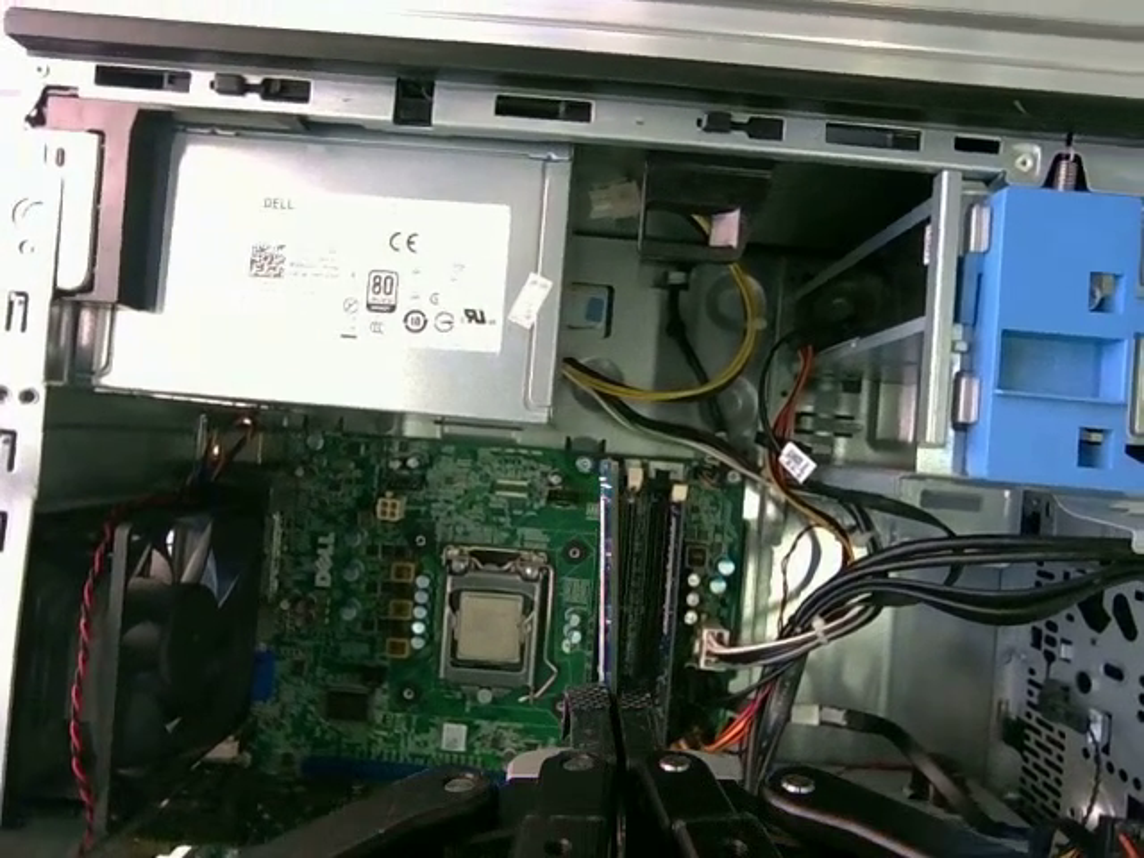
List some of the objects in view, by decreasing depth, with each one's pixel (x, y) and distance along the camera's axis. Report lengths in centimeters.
metal computer case: [917, 672]; 35.8 cm
green motherboard: [429, 601]; 34.3 cm
yellow cable: [737, 365]; 31.0 cm
black cable bundle: [866, 587]; 27.5 cm
black cooling fan: [174, 619]; 23.6 cm
red twisted wire: [77, 749]; 19.5 cm

